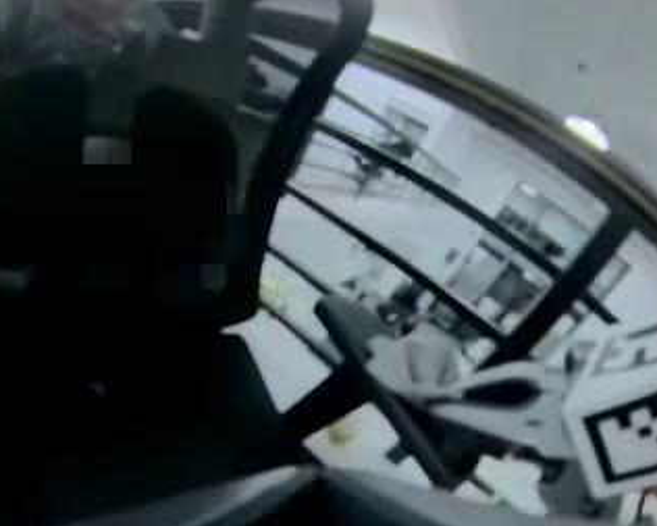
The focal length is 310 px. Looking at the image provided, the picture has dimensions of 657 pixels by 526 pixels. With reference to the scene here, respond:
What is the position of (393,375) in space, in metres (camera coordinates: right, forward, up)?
(0.059, 0.260, -0.098)

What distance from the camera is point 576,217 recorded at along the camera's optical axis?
4.55 meters

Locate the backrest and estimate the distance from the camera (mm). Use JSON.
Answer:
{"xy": [136, 117], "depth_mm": 295}

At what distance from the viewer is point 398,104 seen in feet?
15.34

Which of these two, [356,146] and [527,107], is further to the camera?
[356,146]

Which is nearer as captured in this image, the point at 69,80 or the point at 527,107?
the point at 69,80

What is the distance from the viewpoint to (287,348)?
905 millimetres

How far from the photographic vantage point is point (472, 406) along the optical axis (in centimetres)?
21.2

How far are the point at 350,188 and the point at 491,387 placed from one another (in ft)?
10.98

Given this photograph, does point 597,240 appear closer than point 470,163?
Yes

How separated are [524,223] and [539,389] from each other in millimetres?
5897

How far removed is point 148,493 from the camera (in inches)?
9.35

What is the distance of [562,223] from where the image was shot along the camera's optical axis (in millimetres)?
4740

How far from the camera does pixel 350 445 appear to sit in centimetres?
78.1

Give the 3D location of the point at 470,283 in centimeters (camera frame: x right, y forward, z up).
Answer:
(246.2, 516.0, -31.1)

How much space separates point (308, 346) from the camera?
87.2 centimetres

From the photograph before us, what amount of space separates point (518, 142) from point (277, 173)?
0.46 meters

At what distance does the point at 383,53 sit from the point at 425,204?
13.983ft
